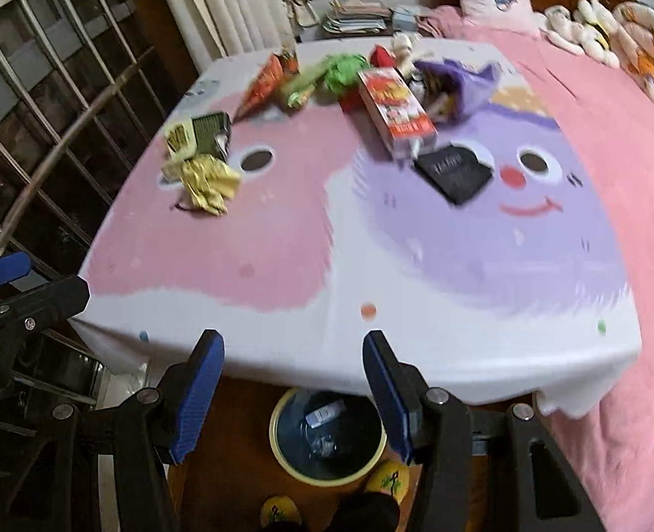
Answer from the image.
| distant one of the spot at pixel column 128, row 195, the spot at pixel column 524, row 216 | spot at pixel column 128, row 195 |
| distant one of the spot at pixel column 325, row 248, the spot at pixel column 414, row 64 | spot at pixel column 414, row 64 |
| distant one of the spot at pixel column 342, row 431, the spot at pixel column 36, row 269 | spot at pixel column 342, row 431 |
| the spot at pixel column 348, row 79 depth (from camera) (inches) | 14.3 |
